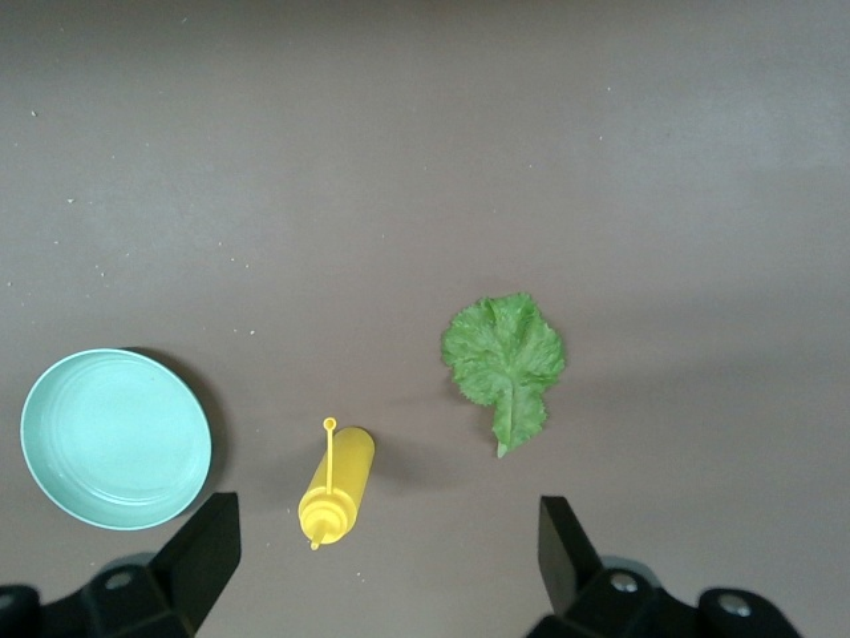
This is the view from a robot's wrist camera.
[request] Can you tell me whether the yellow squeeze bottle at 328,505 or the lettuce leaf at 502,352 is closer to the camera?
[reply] The yellow squeeze bottle
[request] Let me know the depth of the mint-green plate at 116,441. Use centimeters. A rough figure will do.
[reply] 55 cm
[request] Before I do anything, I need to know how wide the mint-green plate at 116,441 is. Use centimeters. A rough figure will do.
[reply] 20 cm
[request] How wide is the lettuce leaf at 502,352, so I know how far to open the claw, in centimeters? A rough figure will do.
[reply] 11 cm
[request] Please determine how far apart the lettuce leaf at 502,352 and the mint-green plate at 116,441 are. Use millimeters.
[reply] 425 mm
